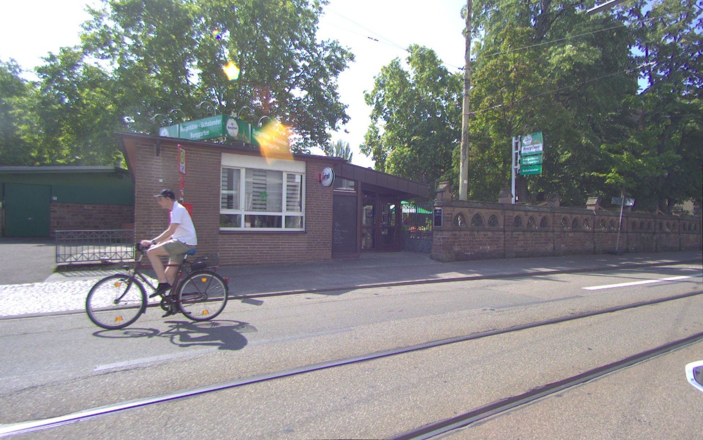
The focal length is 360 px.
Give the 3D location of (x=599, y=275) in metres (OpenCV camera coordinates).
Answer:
(7.70, 1.59, 11.30)

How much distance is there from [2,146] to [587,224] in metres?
49.7

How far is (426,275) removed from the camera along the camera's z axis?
32.9ft

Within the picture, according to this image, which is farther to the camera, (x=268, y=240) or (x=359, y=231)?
(x=359, y=231)

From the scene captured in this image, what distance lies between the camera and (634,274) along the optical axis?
38.2ft

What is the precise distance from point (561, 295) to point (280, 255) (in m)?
7.77

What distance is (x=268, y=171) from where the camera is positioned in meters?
11.7

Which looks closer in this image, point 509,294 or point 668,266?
point 509,294

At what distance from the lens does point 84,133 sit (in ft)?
65.2

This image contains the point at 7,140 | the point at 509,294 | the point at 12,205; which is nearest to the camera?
the point at 509,294

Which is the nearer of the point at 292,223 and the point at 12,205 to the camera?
the point at 292,223

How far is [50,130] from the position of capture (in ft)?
66.0

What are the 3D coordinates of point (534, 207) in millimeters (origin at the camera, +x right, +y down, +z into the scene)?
(8200, -652, 16359)

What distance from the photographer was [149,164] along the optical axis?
9.58 m

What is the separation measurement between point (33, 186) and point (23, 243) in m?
6.44

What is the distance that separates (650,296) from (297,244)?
363 inches

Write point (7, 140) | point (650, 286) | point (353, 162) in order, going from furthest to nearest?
point (7, 140), point (353, 162), point (650, 286)

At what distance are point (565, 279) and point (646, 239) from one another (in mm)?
16722

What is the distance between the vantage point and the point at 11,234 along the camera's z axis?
1850 cm

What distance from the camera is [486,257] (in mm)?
14554

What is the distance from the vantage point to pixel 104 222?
67.6 ft

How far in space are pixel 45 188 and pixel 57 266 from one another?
1408cm

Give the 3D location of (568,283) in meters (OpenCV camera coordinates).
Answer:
(5.64, 1.54, 9.50)
